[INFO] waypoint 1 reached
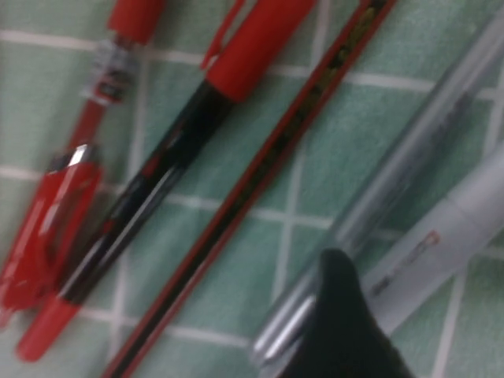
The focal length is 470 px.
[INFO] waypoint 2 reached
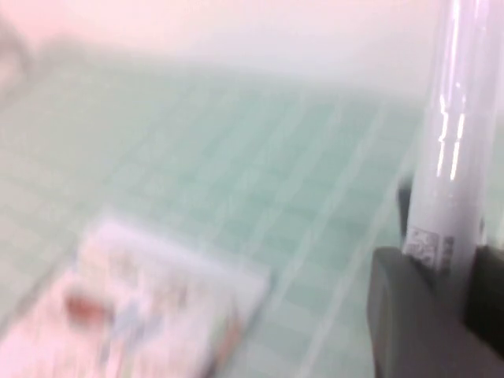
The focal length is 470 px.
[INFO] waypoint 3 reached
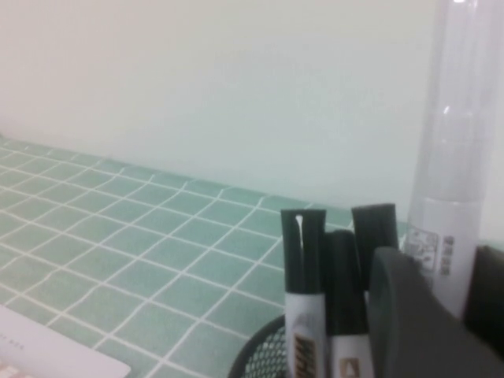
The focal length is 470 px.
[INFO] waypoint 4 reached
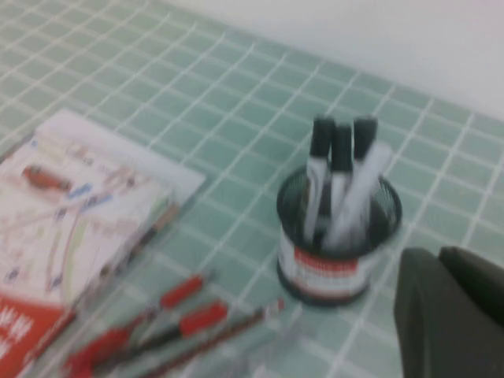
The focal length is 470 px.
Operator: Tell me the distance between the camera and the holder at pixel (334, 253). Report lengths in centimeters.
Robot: 35.0 centimetres
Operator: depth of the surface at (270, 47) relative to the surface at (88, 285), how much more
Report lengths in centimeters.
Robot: 23.3 centimetres
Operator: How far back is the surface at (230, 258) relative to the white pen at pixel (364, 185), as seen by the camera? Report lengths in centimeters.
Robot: 10.0 centimetres
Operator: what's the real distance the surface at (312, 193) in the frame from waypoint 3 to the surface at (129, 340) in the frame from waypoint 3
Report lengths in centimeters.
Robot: 24.2 centimetres
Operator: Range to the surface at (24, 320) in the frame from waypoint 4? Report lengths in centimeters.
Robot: 39.8 centimetres
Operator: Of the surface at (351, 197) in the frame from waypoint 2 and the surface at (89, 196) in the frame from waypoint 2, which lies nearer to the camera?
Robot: the surface at (351, 197) in the frame from waypoint 2
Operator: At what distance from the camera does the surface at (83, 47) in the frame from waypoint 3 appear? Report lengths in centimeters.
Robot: 56.1 centimetres
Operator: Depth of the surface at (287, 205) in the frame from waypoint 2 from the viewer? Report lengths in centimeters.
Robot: 46.6 centimetres
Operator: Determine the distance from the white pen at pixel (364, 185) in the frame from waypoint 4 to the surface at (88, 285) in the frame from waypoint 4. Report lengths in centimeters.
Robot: 25.0 centimetres
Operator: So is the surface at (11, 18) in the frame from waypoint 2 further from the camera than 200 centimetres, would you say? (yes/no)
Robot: no
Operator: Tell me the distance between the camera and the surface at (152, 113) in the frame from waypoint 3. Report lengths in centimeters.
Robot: 55.4 centimetres
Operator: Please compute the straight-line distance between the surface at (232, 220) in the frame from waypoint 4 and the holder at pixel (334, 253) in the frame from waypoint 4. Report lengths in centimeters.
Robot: 14.8 centimetres
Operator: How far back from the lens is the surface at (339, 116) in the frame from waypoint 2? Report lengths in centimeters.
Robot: 53.8 centimetres
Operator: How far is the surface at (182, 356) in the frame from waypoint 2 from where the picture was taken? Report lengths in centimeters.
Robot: 36.8 centimetres
